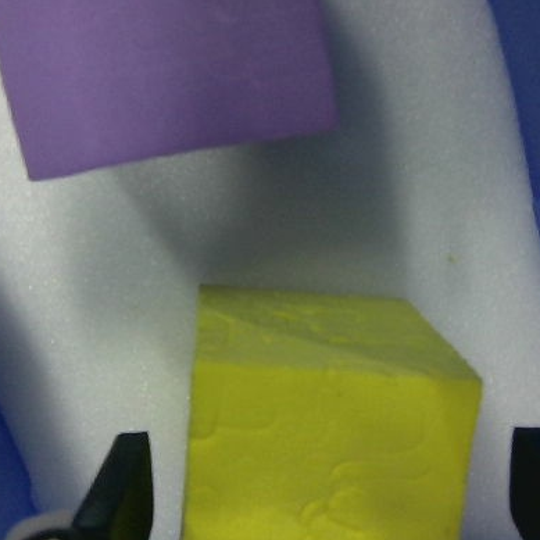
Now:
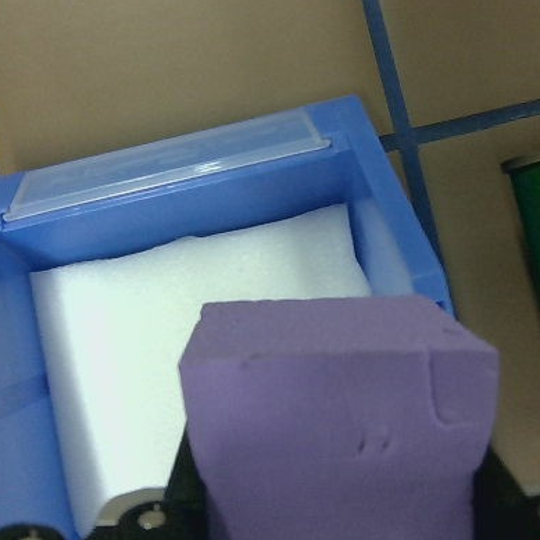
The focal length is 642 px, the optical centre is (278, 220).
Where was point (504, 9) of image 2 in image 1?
out of view
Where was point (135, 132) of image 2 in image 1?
out of view
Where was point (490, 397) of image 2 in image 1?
moved
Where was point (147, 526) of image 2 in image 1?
on the gripper
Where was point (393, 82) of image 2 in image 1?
out of view
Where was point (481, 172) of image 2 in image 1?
out of view
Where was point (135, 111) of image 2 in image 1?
out of view
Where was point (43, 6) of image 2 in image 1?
out of view
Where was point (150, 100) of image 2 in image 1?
out of view
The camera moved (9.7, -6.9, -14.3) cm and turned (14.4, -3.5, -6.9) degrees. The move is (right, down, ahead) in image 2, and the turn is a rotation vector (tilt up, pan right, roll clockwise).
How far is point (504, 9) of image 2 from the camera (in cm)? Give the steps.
Match in image 1: out of view, so can't triangulate
Depth ≈ 36.9 cm
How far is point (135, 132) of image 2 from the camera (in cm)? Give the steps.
Match in image 1: out of view, so can't triangulate
Depth ≈ 36.2 cm
